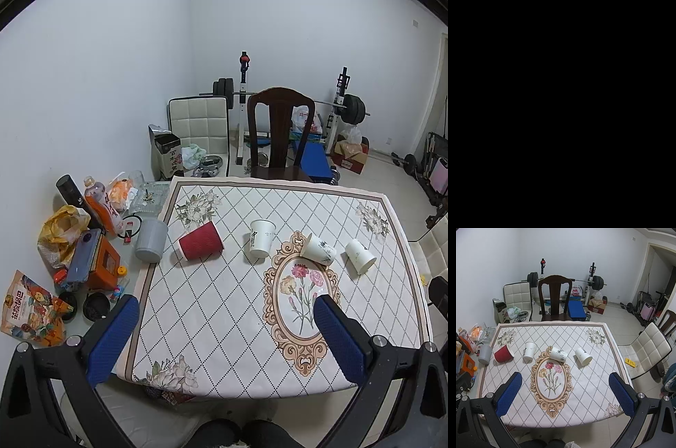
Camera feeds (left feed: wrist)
> The grey cup at pixel (152, 241) from the white cup at pixel (261, 238), distance? Answer in inches. Answer in a sentence.
The segment joining the grey cup at pixel (152, 241) and the white cup at pixel (261, 238) has a length of 11.3 inches.
> Please tell me the depth of the red cup at pixel (200, 241) as seen from the camera. Answer in inches. Answer in a sentence.
Seen from the camera, the red cup at pixel (200, 241) lies at a depth of 20.9 inches.
> So how far away from us is the grey cup at pixel (152, 241) in this picture? Answer in inches. Answer in a sentence.
The range from the camera to the grey cup at pixel (152, 241) is 21.2 inches.
